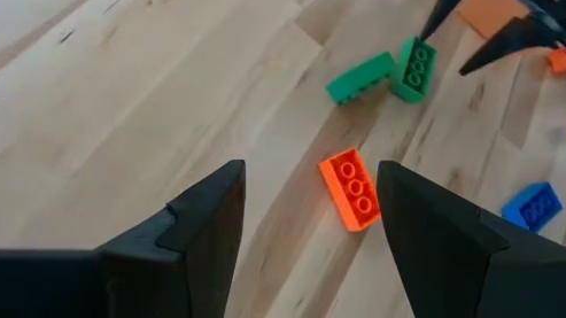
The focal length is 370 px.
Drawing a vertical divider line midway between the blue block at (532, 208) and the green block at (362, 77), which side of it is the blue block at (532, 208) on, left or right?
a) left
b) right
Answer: b)
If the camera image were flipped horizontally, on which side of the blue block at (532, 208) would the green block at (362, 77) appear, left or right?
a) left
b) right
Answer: b)
